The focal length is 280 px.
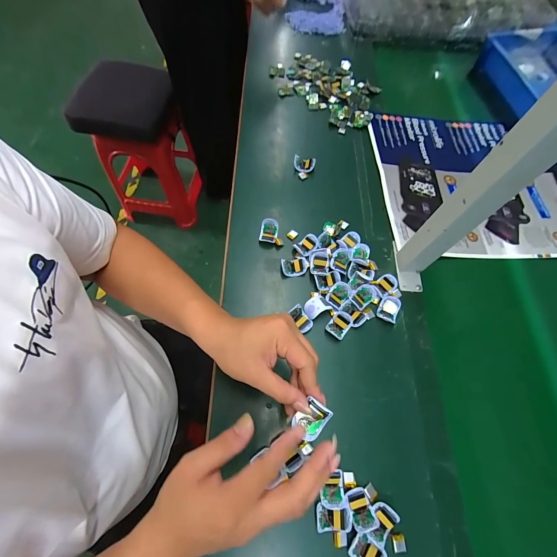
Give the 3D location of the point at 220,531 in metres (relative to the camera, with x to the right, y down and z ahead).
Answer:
(-0.045, 0.199, 0.205)

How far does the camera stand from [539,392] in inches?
20.16

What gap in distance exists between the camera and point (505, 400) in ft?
1.76

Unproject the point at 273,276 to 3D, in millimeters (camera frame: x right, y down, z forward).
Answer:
(-10, -1, 483)

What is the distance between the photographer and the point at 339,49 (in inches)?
33.07

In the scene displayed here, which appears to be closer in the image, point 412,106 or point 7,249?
point 7,249

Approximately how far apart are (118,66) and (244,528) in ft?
4.55

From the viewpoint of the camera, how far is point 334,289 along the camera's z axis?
1.489 feet

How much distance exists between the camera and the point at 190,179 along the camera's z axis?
4.955 ft

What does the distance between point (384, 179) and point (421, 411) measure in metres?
0.44

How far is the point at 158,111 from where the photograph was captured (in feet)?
3.83

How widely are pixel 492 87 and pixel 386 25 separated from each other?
0.32 m

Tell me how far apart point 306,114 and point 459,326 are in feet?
1.88

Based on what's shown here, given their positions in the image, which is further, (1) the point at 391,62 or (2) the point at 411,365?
(1) the point at 391,62

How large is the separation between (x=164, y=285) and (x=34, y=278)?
13.8 cm

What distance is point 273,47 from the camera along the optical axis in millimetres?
839

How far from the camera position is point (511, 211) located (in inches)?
22.64

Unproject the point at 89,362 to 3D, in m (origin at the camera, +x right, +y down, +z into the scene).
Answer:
(-0.175, 0.079, 0.249)

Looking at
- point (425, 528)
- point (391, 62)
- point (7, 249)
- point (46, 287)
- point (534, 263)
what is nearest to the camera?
point (7, 249)

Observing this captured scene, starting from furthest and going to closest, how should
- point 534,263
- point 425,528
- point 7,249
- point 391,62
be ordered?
point 391,62 > point 534,263 > point 425,528 > point 7,249

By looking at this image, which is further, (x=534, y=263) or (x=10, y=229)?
(x=534, y=263)

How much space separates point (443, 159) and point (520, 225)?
202mm

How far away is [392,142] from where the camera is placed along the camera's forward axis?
2.057 ft
